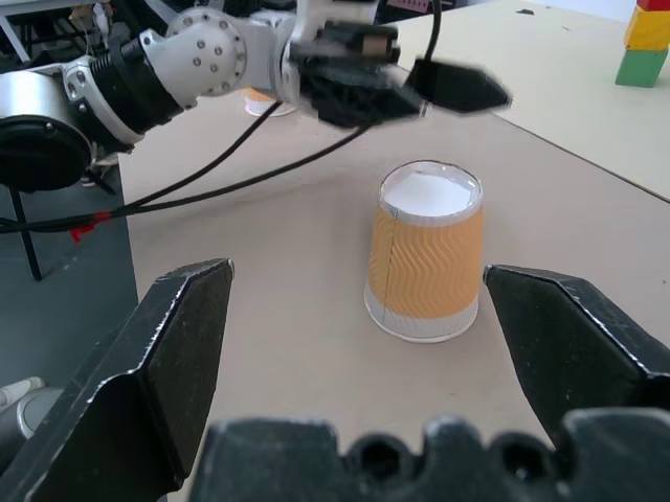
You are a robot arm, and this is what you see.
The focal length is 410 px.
**Question:** How far away from the viewer does the surface at (313, 244) sit? In inches, please.
**Answer:** 12.3in.

**Question:** How far away from the viewer does the surface at (407, 221) sit? In inches, please.
**Answer:** 8.0in.

**Question:** How far away from the viewer does the surface at (369, 286) sit? In inches, please.
**Answer:** 10.3in.

